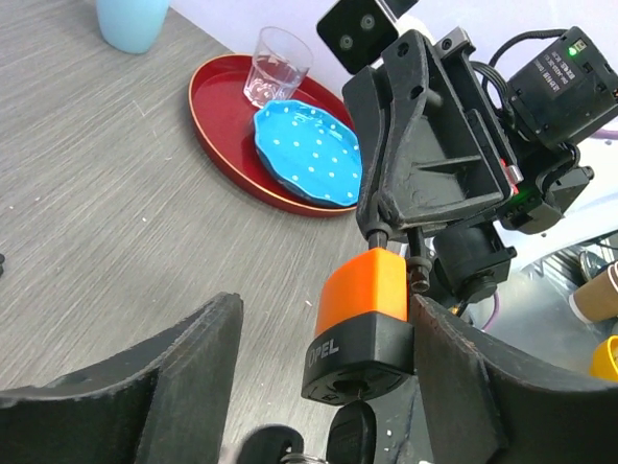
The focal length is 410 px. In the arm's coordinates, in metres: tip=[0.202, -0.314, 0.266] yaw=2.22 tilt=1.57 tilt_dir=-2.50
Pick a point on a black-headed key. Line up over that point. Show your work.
Black-headed key: at (352, 448)
Going straight down, the gripper lands at: (325, 303)
Gap right in the picture ≈ 0.006 m
Gap up in the picture ≈ -0.050 m
Picture right, in the arm's axes = (cos(yaw), sin(yaw)) = (cos(2.22), sin(2.22)) = (-0.605, 0.797)
Picture up, in the arm's axes = (-sin(yaw), cos(yaw)) = (-0.797, -0.605)
Move = gap right · picture right + gap up · picture up = 0.006 · (-0.605, 0.797) + (-0.050) · (-0.797, -0.605) = (0.036, 0.035) m
Target = tip + move = (0.202, -0.314) + (0.036, 0.035) = (0.238, -0.279) m
Distance to move = √(0.036² + 0.035²) = 0.050 m
Already lined up (within 0.02 m)? 0.050 ≥ 0.02, so no
